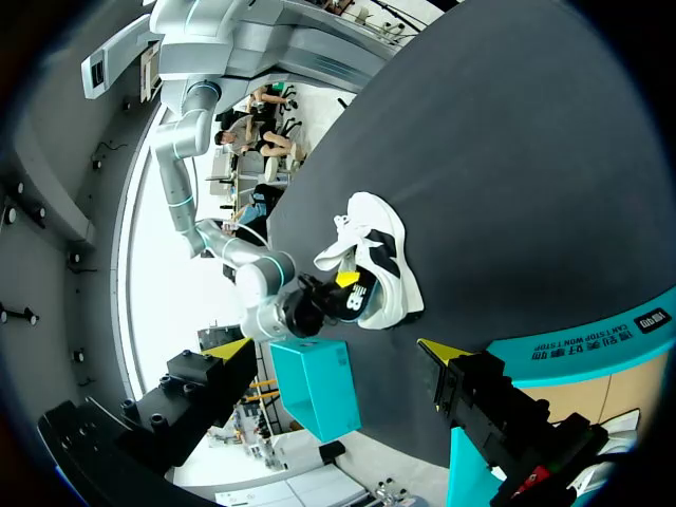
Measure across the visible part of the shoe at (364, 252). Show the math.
Actual span ≈ 23.6 cm
Edges: (339, 216), (408, 312)
Apparent span = √((408 - 339)² + (312 - 216)²) = 118 px
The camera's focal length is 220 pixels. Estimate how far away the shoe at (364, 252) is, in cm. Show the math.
Distance from the camera = focal length × actual span / apparent span = 220 × 23.6 / 118 = 44.0 cm
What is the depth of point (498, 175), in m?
0.25
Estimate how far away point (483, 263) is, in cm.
28.9
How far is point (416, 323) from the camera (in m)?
0.40
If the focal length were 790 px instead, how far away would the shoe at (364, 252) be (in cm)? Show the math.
Distance from the camera = focal length × actual span / apparent span = 790 × 23.6 / 118 = 158.0 cm
